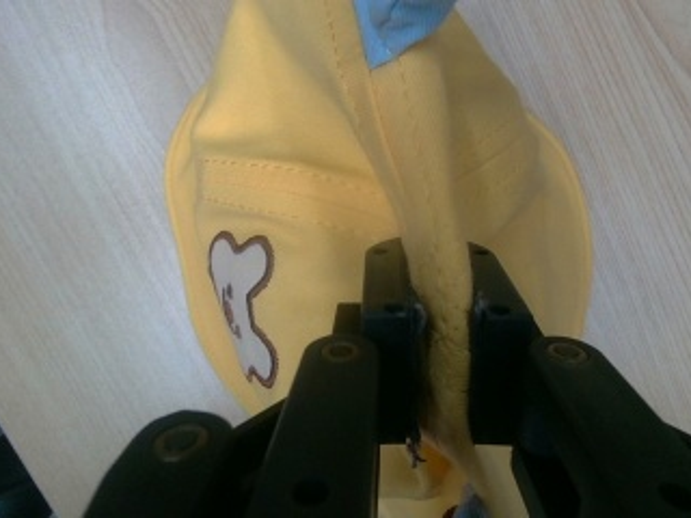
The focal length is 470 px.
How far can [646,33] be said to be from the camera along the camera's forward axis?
20.3 cm

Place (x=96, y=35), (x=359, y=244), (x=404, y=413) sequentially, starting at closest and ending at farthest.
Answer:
(x=404, y=413) → (x=359, y=244) → (x=96, y=35)

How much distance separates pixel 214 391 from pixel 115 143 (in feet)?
0.375

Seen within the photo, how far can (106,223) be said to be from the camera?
0.206m

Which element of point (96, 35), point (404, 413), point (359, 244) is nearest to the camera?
point (404, 413)

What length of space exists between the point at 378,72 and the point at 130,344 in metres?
0.175

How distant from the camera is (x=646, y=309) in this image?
0.710ft

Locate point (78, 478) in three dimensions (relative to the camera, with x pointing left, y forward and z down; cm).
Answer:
(11.8, 21.6, 9.7)

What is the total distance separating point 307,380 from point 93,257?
0.174m

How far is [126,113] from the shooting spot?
0.202 m

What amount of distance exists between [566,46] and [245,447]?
21.7 centimetres

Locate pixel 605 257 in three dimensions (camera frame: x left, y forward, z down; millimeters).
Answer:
(-123, 213, 0)

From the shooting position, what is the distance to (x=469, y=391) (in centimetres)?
8.0

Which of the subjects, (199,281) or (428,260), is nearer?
(428,260)

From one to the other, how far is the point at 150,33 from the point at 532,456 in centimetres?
20.9

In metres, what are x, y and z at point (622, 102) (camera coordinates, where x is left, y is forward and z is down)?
(-0.128, 0.206, -0.072)

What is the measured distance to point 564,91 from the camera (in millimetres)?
205

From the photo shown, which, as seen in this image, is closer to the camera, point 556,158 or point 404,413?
point 404,413

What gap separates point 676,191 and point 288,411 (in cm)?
22.9

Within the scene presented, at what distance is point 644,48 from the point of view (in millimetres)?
204

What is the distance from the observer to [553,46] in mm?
203

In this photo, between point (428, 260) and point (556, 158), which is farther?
point (556, 158)

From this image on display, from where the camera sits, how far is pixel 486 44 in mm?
203
